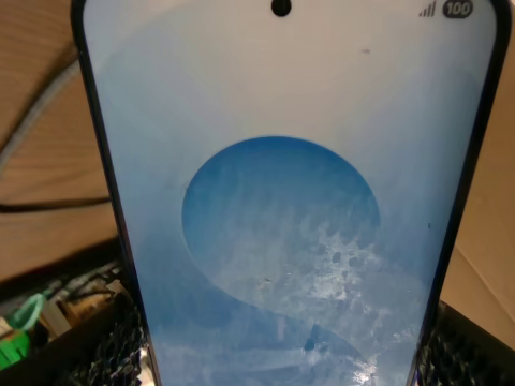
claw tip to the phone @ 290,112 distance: 5.6 centimeters.
